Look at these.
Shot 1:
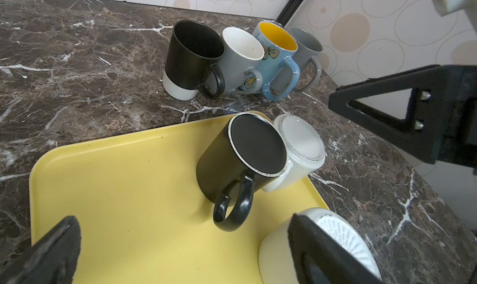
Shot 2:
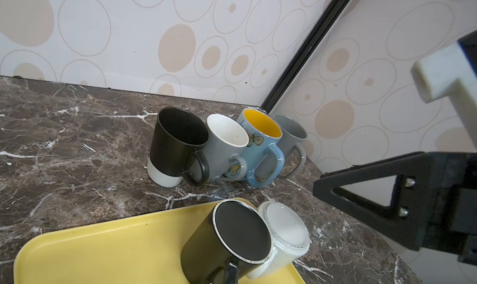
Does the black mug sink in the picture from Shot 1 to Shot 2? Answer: yes
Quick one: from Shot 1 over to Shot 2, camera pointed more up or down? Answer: up
